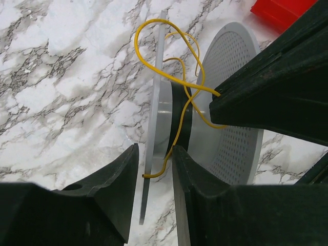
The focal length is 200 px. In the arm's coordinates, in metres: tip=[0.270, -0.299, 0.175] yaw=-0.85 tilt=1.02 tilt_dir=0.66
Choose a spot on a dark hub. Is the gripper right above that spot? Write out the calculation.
Dark hub: at (178, 109)
Going straight down, the gripper lands at: (155, 151)
Error right in the picture ~ 0.019 m
Error up in the picture ~ 0.035 m
Picture right, in the arm's axes = (cos(yaw), sin(yaw)) = (cos(-0.85), sin(-0.85)) = (0.660, -0.751)
Picture up, in the arm's axes = (-sin(yaw), cos(yaw)) = (0.751, 0.660)
Move = error right * picture right + error up * picture up = 0.019 * (0.660, -0.751) + 0.035 * (0.751, 0.660) = (0.039, 0.009) m
Target = tip + move = (0.270, -0.299) + (0.039, 0.009) = (0.309, -0.290) m
Distance to move = sqrt(0.039**2 + 0.009**2) = 0.040 m
Lined up (within 0.02 m)? 0.040 >= 0.02, so no
